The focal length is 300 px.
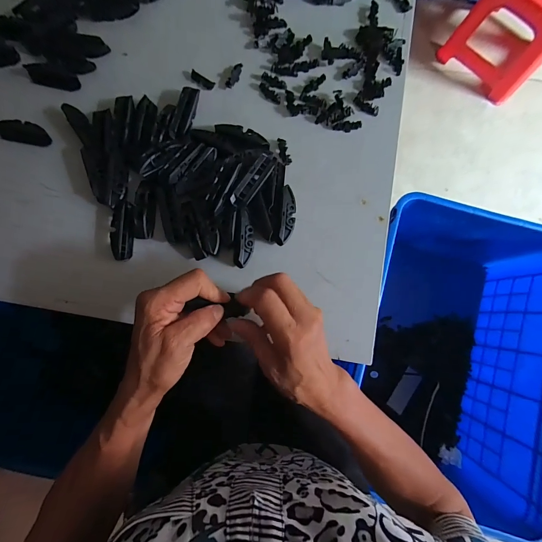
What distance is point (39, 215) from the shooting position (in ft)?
1.24

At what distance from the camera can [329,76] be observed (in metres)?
0.40

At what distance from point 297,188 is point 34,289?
13.10 inches

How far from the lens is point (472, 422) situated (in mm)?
790

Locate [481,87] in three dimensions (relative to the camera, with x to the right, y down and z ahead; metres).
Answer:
(0.705, -0.613, 1.015)

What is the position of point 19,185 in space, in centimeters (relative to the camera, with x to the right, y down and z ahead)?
(-32.3, -10.9, 38.9)

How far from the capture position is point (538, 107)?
1.00 meters

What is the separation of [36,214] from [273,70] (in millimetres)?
353

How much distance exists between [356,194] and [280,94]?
6.46 inches

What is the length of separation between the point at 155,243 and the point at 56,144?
18.0cm

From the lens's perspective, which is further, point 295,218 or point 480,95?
point 480,95

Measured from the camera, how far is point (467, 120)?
1.01 metres

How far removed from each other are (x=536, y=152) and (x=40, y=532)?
1.43 m

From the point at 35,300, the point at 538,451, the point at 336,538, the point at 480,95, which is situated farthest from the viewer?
the point at 480,95

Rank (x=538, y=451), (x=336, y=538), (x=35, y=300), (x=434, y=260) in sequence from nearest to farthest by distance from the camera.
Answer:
(x=336, y=538) < (x=35, y=300) < (x=538, y=451) < (x=434, y=260)

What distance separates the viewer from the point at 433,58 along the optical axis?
1046 mm

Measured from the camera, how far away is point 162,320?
24.1 centimetres

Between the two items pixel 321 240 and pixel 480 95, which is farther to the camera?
pixel 480 95

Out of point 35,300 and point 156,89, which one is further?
point 156,89

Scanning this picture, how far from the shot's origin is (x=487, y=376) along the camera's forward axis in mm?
790

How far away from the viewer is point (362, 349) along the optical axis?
352mm

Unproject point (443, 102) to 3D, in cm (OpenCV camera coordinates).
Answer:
(58.7, -57.5, 103.2)

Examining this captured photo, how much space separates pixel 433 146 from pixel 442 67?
0.28 metres
